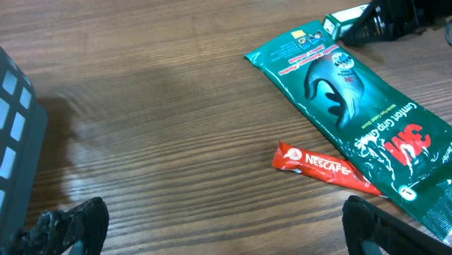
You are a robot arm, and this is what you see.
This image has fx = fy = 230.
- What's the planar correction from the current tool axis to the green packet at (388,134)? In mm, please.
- Move 188 millimeters right and 51 millimeters down.
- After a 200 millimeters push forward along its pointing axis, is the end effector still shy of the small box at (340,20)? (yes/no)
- yes
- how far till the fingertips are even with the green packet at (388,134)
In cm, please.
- 16.3 centimeters from the fingertips.
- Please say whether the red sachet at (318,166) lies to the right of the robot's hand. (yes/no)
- yes
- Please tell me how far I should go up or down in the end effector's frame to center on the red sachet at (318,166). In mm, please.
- The gripper should go 71 millimeters down.
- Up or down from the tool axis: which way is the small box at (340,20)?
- Move the gripper up.
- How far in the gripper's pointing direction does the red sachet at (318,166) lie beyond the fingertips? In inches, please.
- About 5.1 inches, forward only.
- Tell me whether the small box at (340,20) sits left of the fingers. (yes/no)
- no
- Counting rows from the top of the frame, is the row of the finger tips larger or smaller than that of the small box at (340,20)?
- The row number is larger for the finger tips.
